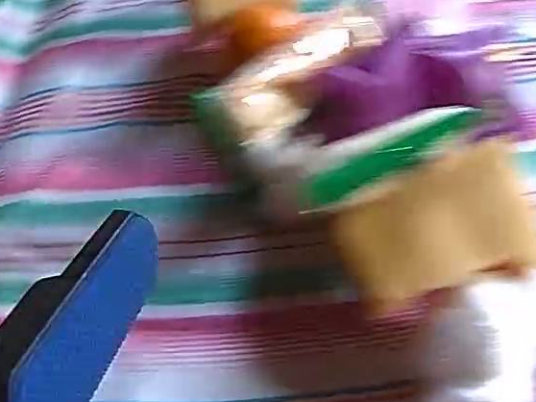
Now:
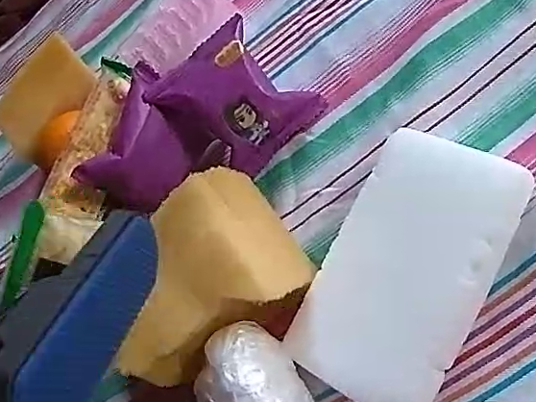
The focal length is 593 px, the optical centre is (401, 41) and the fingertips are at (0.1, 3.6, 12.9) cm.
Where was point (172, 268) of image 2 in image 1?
[461, 216]
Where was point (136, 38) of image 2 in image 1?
out of view
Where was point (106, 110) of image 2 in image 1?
[352, 32]
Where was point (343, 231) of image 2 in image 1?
out of view
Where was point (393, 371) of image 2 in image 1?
out of view
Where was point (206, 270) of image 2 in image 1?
[500, 227]
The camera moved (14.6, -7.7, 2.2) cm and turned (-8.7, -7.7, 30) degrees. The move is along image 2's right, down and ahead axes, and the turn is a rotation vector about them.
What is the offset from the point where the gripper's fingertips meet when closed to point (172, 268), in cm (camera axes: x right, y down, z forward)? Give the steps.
Match in image 1: (461, 216)
Lens distortion: noticeable, but triangulation still works here
Without the rotation = (461, 216) rotated by (8.7, 7.7, -30) degrees = (595, 56)
Shift in x = 595 - 172 = 423 px
Pixels from centre = 595 - 401 = 194 px
Depth = (focal length * move right - pixels from centre * move ahead) / shift = (593 * 14.6 - 194 * 2.2) / 423 = (8657.8 - 426.8) / 423 = 8231 / 423 = 19.5 cm
Right of the camera ≈ -8.4 cm
Down from the camera ≈ 8.3 cm
Offset = (right, down, depth) - fingertips = (-8.4, 8.3, 19.5) - (0.1, 3.6, 12.9) = (-8.5, 4.7, 6.6) cm
If I closed now, would that point be between the fingertips? no
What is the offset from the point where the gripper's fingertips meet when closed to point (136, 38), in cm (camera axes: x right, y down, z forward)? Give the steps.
Match in image 1: out of view, so can't triangulate
Estimated depth ≈ 30.2 cm
Right of the camera ≈ -14.5 cm
Down from the camera ≈ -0.2 cm
Offset = (right, down, depth) - fingertips = (-14.5, -0.2, 30.2) - (0.1, 3.6, 12.9) = (-14.6, -3.8, 17.3) cm
If I closed now, would that point be between the fingertips? no
